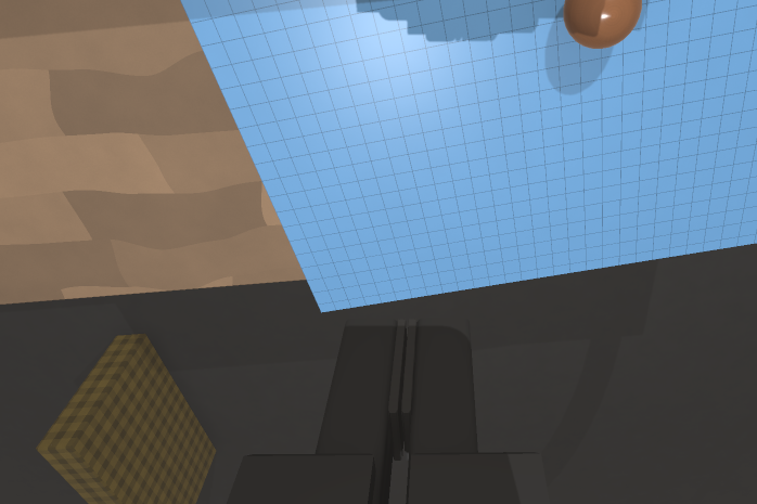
The range from the camera to the ball is 246 mm.
Measured sideways from the fingers, the position of the ball is 88 mm right.
I need to move sideways to line up with the spot at pixel (477, 170), and the move is 33 mm right.
From the fingertips, the distance to the spot at pixel (192, 125) comes to 257 mm.
Ignoring sideways offset, the spot at pixel (161, 216) is ahead of the fingertips along the gripper's pointing direction by 208 mm.
In the gripper's forward direction, the gap from the tips to the spot at pixel (477, 170) measures 211 mm.
